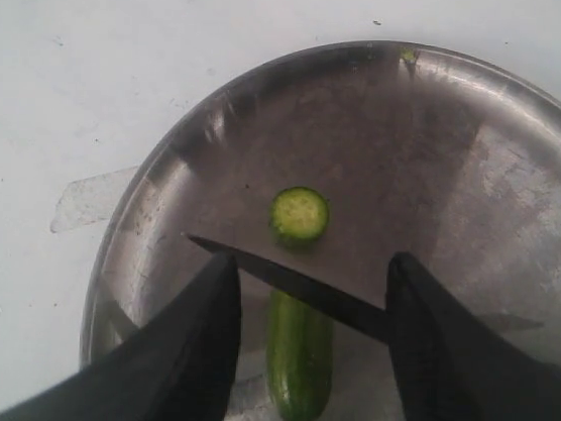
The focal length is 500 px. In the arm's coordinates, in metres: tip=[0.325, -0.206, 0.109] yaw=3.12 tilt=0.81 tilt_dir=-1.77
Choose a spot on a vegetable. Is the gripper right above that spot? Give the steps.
Vegetable: at (301, 372)
Where the gripper would land: (281, 320)
Gap right in the picture ~ 0.007 m
Gap up in the picture ~ -0.017 m
Picture right, in the arm's axes = (cos(yaw), sin(yaw)) = (cos(3.12), sin(3.12)) = (-1.000, 0.022)
Picture up, in the arm's axes = (-sin(yaw), cos(yaw)) = (-0.022, -1.000)
Move = gap right * picture right + gap up * picture up = 0.007 * (-1.000, 0.022) + (-0.017) * (-0.022, -1.000) = (-0.007, 0.017) m
Goal = tip + move = (0.325, -0.206) + (-0.007, 0.017) = (0.318, -0.189) m
Length of the move = sqrt((-0.007)**2 + 0.017**2) = 0.018 m
Lined up (within 0.02 m)? 0.018 < 0.02, so yes
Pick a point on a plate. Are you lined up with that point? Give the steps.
Plate: at (491, 189)
Where the gripper would land: (281, 320)
Gap right in the picture ~ 0.104 m
Gap up in the picture ~ 0.065 m
Picture right, in the arm's axes = (cos(yaw), sin(yaw)) = (cos(3.12), sin(3.12)) = (-1.000, 0.022)
Picture up, in the arm's axes = (-sin(yaw), cos(yaw)) = (-0.022, -1.000)
Move = gap right * picture right + gap up * picture up = 0.104 * (-1.000, 0.022) + 0.065 * (-0.022, -1.000) = (-0.105, -0.063) m
Goal = tip + move = (0.325, -0.206) + (-0.105, -0.063) = (0.220, -0.269) m
Length of the move = sqrt((-0.105)**2 + (-0.063)**2) = 0.122 m
Lined up (within 0.02 m)? 0.122 >= 0.02, so no
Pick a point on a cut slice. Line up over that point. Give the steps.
Cut slice: at (301, 215)
Where the gripper would land: (281, 320)
Gap right in the picture ~ 0.008 m
Gap up in the picture ~ 0.042 m
Picture right, in the arm's axes = (cos(yaw), sin(yaw)) = (cos(3.12), sin(3.12)) = (-1.000, 0.022)
Picture up, in the arm's axes = (-sin(yaw), cos(yaw)) = (-0.022, -1.000)
Move = gap right * picture right + gap up * picture up = 0.008 * (-1.000, 0.022) + 0.042 * (-0.022, -1.000) = (-0.009, -0.042) m
Goal = tip + move = (0.325, -0.206) + (-0.009, -0.042) = (0.316, -0.248) m
Length of the move = sqrt((-0.009)**2 + (-0.042)**2) = 0.043 m
Lined up before the move (within 0.02 m)? 0.043 >= 0.02, so no
